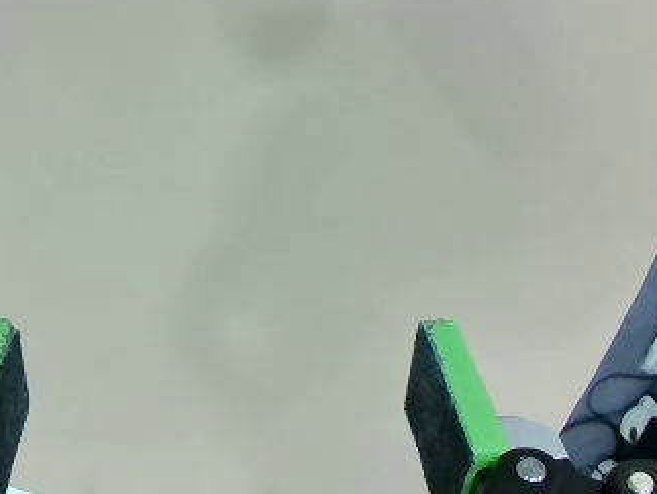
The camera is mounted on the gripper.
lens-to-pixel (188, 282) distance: 350 mm.
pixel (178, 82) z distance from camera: 321 mm.
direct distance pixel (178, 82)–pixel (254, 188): 61 mm.
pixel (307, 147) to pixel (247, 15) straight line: 67 mm.
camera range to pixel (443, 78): 346 mm.
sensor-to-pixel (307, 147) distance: 342 mm.
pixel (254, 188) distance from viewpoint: 343 mm.
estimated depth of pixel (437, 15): 336 mm.
